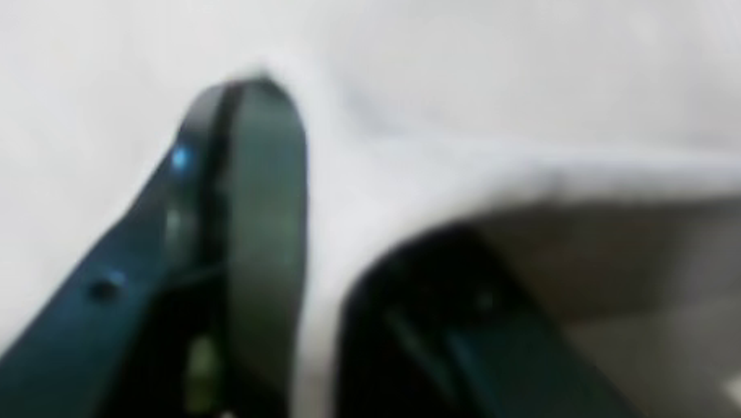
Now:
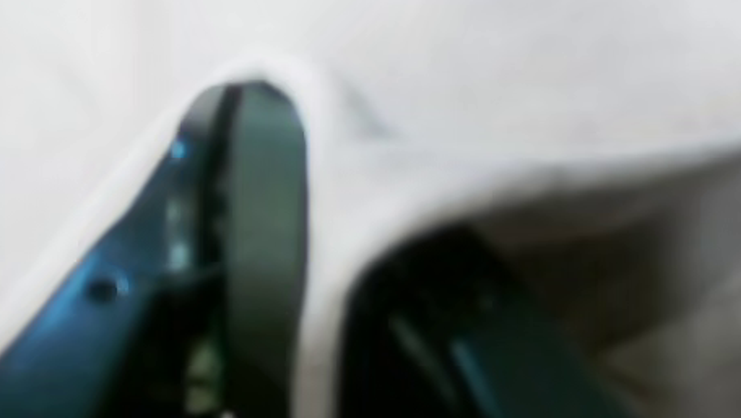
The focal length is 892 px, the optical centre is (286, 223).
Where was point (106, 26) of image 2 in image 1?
out of view
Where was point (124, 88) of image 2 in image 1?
out of view
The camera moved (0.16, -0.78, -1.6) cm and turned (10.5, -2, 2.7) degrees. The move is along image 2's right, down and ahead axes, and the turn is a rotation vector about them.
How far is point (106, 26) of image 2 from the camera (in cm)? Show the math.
Same point in image 1: out of view, so can't triangulate
Estimated depth ≈ 28.5 cm
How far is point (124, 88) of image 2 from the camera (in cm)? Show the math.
Same point in image 1: out of view, so can't triangulate
Estimated depth ≈ 27.3 cm
